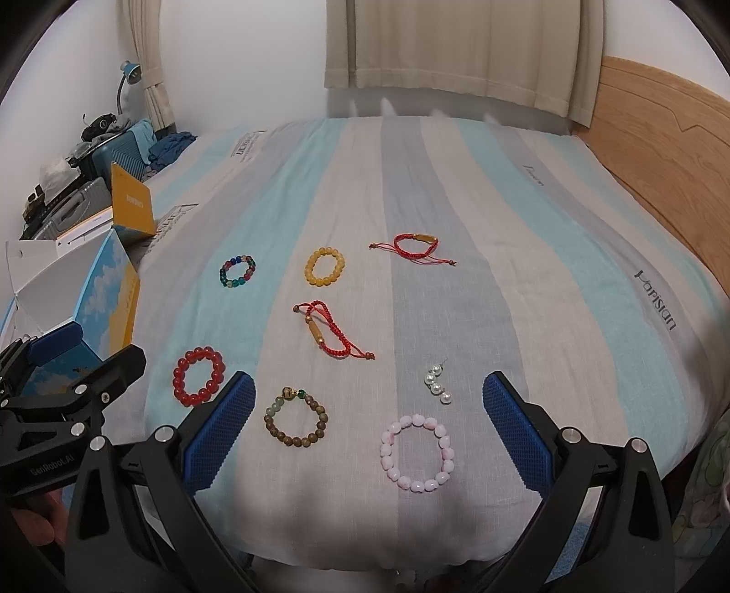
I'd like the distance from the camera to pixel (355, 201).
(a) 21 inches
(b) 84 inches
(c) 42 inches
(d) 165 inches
(a)
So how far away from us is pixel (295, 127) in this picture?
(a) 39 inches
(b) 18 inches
(a)
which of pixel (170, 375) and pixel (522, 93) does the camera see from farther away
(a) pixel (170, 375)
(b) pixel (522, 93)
(b)
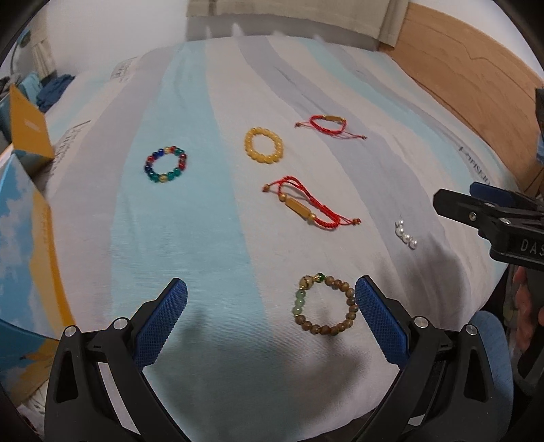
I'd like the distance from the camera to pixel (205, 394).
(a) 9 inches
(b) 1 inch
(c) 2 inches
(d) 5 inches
(d)
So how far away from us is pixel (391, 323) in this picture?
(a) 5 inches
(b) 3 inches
(b)
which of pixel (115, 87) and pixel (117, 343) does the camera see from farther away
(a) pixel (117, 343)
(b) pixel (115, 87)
(b)
